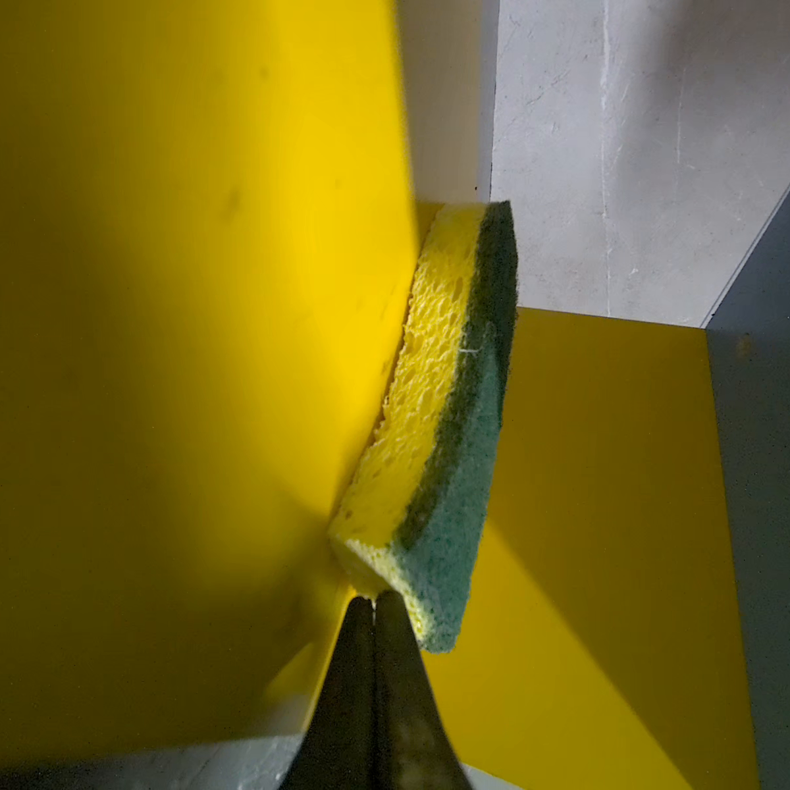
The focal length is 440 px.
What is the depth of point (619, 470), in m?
0.194
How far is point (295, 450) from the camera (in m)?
0.067
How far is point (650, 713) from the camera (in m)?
0.151
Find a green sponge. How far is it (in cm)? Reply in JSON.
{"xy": [405, 530], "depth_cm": 8.1}
